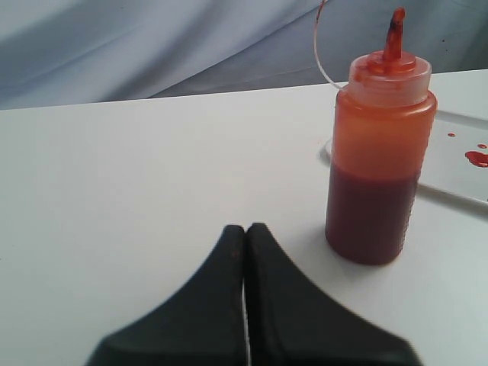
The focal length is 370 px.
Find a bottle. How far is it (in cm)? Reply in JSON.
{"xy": [379, 163], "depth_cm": 28.6}
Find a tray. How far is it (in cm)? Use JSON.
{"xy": [457, 175], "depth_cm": 45.1}
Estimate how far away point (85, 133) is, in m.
0.60
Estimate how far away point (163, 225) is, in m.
0.41
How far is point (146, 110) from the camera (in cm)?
65.7
